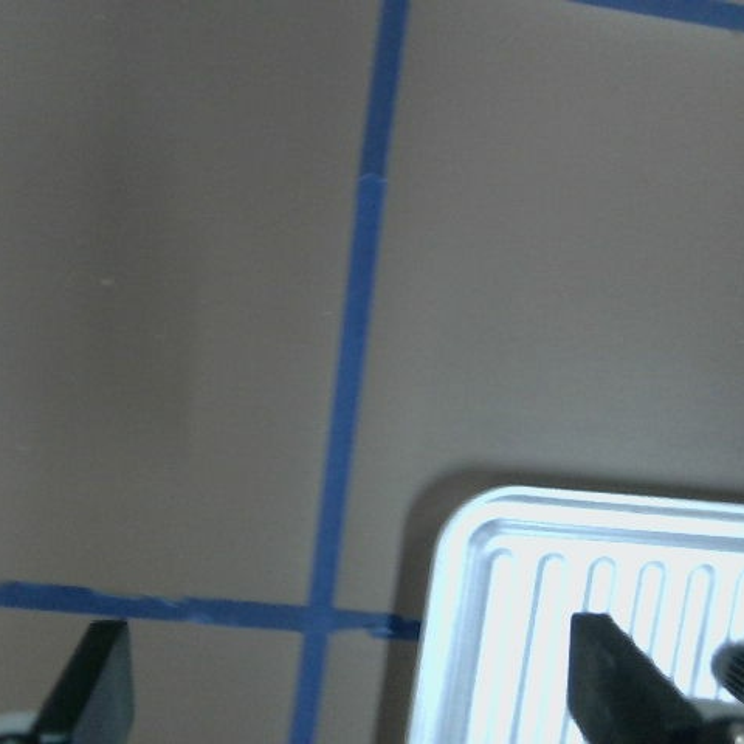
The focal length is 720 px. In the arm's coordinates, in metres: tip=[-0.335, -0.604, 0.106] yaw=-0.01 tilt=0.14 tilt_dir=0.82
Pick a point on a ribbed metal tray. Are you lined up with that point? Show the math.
Ribbed metal tray: pixel (685, 574)
Where the gripper would land: (299, 531)
Gap right in the image: about 0.149 m
Gap up in the image: about -0.023 m
Image right, in the arm's axes = (cos(yaw), sin(yaw)) = (cos(-0.01), sin(-0.01)) = (1.000, -0.010)
Image up, in the arm's axes = (-sin(yaw), cos(yaw)) = (0.010, 1.000)
Move = gap right * image right + gap up * image up = 0.149 * (1.000, -0.010) + (-0.023) * (0.010, 1.000) = (0.149, -0.024) m
Goal = tip + move = (-0.335, -0.604) + (0.149, -0.024) = (-0.186, -0.628) m
Distance to move = sqrt(0.149^2 + (-0.024)^2) = 0.151 m
Lined up (within 0.02 m)? 0.151 >= 0.02, so no
